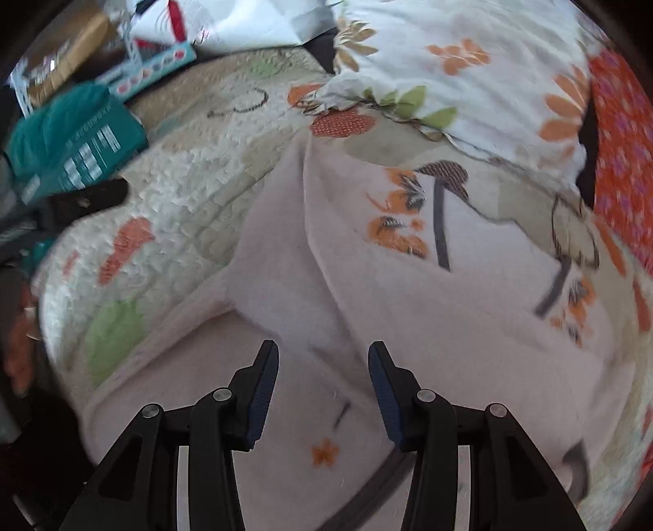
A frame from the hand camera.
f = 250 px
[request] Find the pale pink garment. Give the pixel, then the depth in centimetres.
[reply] [368, 278], 17.6 cm
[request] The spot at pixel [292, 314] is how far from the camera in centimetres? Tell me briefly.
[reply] Maybe 17.1 cm.
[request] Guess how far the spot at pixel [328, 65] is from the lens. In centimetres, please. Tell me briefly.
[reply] Maybe 39.7 cm.
